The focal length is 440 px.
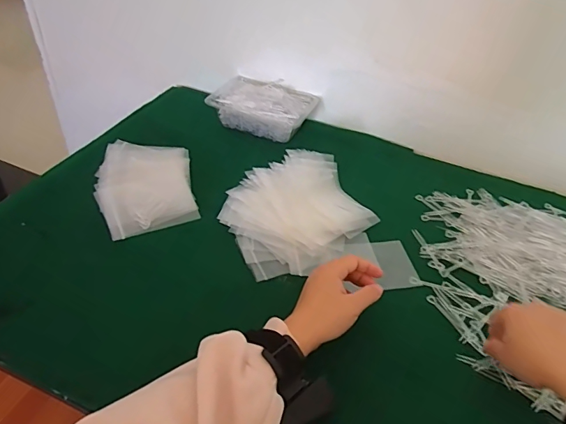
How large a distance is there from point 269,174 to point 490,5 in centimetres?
49.3

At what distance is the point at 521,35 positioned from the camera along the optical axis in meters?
0.743

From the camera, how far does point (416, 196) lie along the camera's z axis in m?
0.696

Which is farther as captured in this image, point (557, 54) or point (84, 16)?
point (84, 16)

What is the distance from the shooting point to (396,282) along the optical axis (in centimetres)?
55.6

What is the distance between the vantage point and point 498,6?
752 millimetres

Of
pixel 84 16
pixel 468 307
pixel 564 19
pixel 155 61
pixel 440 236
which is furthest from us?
pixel 155 61

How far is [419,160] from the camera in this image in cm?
77.8

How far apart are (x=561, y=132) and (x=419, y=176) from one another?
251 mm

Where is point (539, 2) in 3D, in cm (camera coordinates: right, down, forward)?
(41.7, -34.1, 71.9)

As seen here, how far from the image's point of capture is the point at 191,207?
0.622 m

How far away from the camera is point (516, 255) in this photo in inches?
23.11

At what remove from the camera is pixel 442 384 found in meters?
0.547

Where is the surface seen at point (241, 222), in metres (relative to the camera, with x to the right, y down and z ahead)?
(-0.056, 0.015, 0.600)

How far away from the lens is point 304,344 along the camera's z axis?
0.427 metres

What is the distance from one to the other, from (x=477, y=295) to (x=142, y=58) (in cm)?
88.2

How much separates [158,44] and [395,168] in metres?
0.642

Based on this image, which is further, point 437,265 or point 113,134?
point 113,134

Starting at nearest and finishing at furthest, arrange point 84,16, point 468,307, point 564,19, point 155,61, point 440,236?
point 468,307 < point 440,236 < point 564,19 < point 84,16 < point 155,61

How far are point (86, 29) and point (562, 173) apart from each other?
982 millimetres

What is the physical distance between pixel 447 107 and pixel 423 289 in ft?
1.337

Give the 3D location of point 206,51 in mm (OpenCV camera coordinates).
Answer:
(-184, -388, 1070)

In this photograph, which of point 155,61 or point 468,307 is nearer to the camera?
point 468,307
